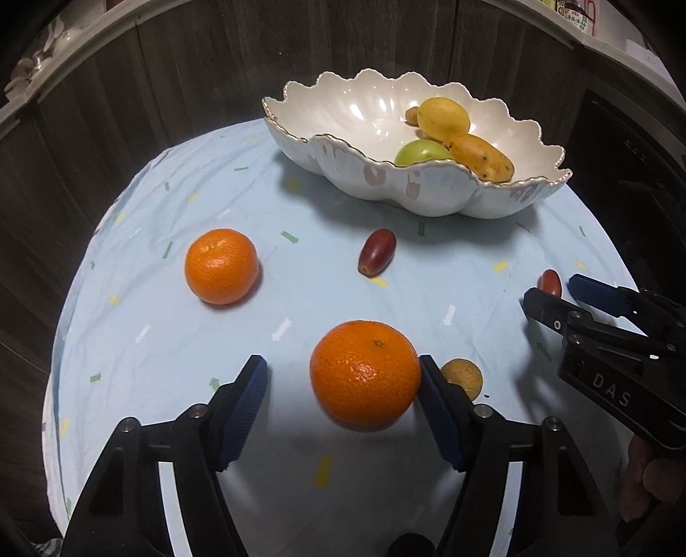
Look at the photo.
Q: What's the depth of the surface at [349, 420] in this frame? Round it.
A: 9 cm
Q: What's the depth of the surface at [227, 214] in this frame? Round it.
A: 19 cm
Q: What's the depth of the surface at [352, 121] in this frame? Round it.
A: 27 cm
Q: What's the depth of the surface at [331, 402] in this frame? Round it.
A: 9 cm
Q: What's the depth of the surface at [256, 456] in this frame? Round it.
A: 10 cm
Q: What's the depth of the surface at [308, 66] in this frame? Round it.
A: 35 cm
